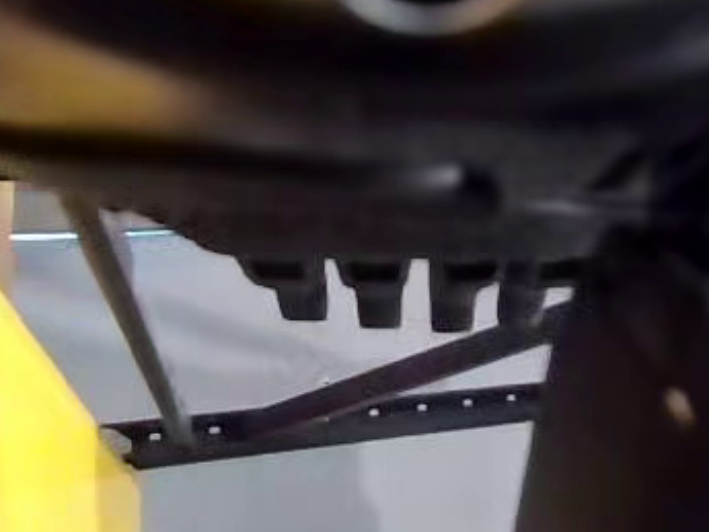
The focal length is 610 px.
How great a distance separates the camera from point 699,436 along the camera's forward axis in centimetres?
4.3

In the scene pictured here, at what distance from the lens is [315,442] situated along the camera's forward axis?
0.640 m

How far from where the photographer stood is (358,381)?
59.3 cm

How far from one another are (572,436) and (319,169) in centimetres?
3.3

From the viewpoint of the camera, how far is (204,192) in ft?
0.177

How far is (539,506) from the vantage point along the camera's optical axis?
0.058 metres

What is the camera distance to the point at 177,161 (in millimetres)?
51

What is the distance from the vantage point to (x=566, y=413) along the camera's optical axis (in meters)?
0.056

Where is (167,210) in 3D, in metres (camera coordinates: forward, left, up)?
(0.058, 0.016, 0.004)

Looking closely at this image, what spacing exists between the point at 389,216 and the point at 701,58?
0.086 feet

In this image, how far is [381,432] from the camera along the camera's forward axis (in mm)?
639

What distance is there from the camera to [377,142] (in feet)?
0.159

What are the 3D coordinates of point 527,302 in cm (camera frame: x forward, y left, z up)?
(11.1, -3.2, -0.7)

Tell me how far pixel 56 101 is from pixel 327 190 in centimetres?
2.0

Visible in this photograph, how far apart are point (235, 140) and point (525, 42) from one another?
2.2cm

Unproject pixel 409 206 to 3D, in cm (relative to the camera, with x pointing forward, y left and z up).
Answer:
(5.3, -0.5, 0.5)
